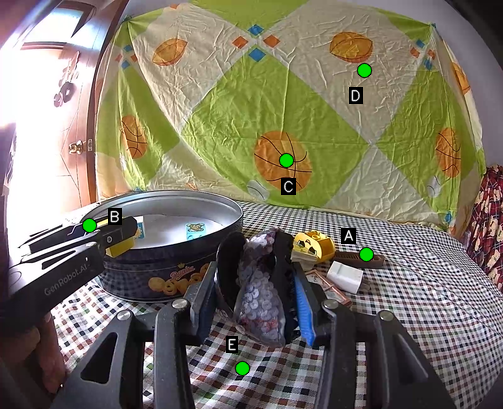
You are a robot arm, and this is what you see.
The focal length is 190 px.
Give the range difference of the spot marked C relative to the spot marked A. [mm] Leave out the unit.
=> 200
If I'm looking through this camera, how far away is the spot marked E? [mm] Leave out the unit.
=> 122
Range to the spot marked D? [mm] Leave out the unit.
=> 348
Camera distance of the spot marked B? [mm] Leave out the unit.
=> 128
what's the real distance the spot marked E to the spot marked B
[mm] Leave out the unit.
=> 181
